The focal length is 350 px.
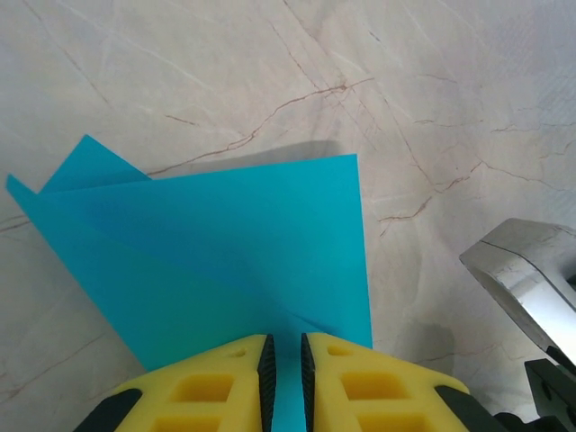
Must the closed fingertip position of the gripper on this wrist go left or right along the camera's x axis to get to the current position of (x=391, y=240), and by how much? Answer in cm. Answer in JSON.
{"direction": "right", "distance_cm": 3.6}

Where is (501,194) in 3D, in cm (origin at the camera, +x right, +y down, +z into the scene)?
(10.1, -1.0, 16.2)

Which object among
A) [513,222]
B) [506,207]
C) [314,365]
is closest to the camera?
[314,365]

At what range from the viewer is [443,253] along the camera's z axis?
0.14 metres

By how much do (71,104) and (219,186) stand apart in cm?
3.4

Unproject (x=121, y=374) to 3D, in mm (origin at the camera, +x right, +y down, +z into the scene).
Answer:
(-35, 34, 75)

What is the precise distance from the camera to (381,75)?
0.12 metres

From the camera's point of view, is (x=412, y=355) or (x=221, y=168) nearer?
(x=221, y=168)

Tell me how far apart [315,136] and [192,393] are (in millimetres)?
72

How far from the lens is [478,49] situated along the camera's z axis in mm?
148

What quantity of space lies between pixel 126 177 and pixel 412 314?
0.350 feet

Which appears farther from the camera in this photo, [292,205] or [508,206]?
[508,206]

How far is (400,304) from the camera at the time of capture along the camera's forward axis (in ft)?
0.41

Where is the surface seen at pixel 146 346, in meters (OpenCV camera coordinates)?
(-0.030, 0.029, 0.078)

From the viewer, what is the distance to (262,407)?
0.08 m

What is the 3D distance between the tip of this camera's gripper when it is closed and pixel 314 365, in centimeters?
2.3

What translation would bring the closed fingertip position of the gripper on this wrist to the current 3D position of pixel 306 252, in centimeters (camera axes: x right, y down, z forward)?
(0.6, -2.5, 0.7)

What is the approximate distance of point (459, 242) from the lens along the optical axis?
0.472 feet

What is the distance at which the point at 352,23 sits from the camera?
109 millimetres

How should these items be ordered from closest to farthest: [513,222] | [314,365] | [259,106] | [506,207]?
1. [314,365]
2. [259,106]
3. [513,222]
4. [506,207]

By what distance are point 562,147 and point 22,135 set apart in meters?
0.25

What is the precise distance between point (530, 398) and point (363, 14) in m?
0.20

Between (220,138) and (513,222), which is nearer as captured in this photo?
(220,138)

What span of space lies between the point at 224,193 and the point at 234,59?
0.03 metres

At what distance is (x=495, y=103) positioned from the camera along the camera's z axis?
157mm

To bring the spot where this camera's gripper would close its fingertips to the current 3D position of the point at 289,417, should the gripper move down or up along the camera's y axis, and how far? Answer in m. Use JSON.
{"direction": "down", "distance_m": 0.022}

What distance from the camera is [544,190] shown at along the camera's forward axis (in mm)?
187
